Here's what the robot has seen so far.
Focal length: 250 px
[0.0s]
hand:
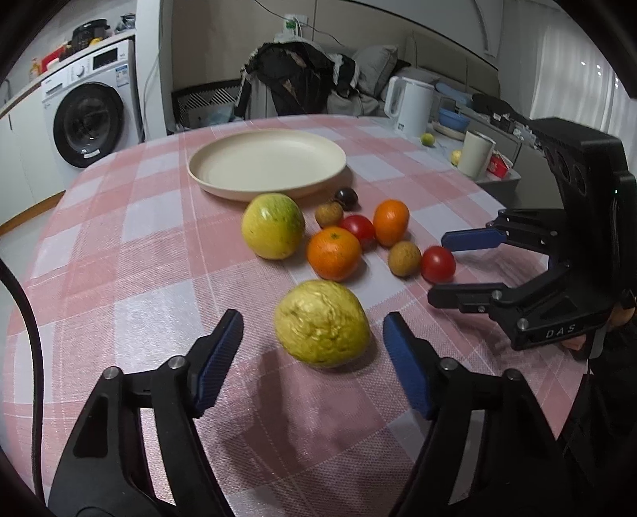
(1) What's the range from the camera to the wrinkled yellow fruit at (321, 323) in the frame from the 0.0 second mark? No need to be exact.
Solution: 11 cm
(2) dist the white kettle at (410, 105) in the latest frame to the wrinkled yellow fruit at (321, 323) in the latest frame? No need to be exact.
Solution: 89 cm
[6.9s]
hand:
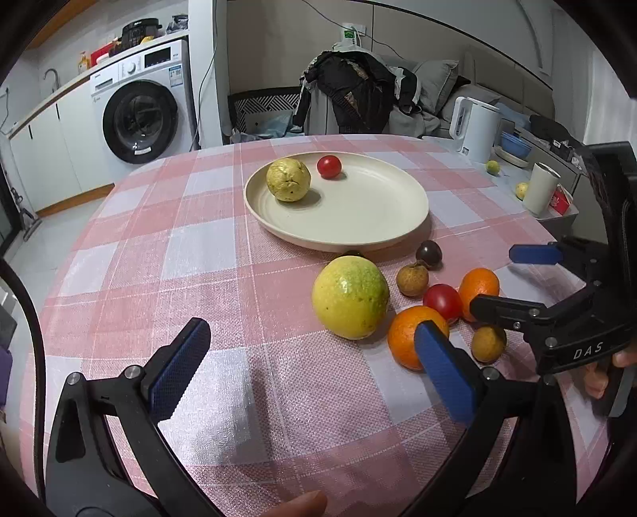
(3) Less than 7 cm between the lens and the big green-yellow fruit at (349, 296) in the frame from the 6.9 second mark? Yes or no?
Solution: No
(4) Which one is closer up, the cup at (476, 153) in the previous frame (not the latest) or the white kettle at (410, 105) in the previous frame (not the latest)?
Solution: The cup
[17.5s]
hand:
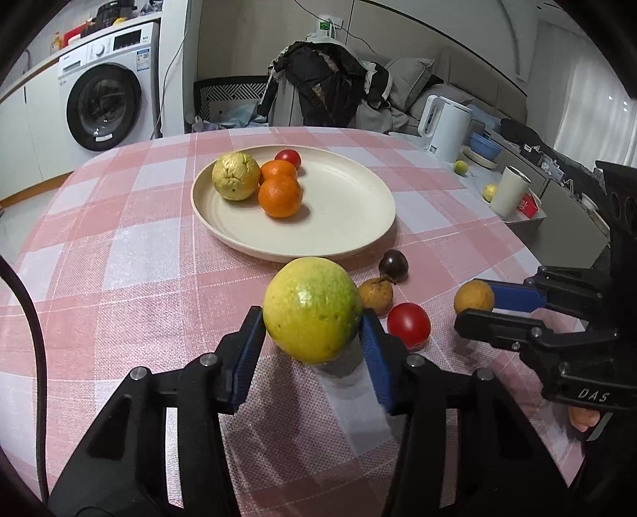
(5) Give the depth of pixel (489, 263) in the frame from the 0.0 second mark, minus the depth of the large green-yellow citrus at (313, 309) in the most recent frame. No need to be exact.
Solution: 11 cm
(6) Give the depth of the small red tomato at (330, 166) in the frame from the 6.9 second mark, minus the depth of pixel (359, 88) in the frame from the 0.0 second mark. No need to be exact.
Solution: -81 cm
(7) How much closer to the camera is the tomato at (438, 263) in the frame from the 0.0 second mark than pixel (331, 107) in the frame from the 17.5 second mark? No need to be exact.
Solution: 70 cm
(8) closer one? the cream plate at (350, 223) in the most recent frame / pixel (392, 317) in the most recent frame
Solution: Pixel (392, 317) in the most recent frame
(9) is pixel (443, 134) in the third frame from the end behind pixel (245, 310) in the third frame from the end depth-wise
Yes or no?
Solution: Yes
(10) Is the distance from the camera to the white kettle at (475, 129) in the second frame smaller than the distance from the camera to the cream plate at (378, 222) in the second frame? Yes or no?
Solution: No
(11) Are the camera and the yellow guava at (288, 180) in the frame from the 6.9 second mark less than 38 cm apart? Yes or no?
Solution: Yes
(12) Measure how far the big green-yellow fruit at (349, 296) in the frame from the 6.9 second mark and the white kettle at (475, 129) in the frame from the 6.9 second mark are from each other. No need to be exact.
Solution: 83 cm
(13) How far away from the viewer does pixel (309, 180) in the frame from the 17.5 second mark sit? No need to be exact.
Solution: 28 cm
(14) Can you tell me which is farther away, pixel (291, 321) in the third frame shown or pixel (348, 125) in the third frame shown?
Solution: Pixel (348, 125) in the third frame shown
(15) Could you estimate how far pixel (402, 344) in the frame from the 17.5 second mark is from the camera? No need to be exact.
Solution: 9 cm
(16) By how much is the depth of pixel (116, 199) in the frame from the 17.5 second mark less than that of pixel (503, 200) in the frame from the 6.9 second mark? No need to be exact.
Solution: 8 cm
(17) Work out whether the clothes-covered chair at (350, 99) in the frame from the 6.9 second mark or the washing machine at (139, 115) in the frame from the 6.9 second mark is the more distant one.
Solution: The washing machine
